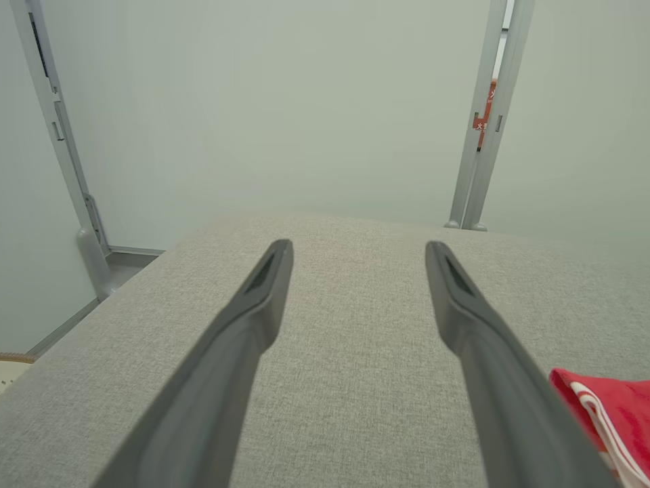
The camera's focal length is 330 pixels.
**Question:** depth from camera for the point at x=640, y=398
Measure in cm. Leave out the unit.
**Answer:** 19.5

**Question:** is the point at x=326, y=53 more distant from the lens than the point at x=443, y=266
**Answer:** yes

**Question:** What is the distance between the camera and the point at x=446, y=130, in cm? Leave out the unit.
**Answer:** 72.2

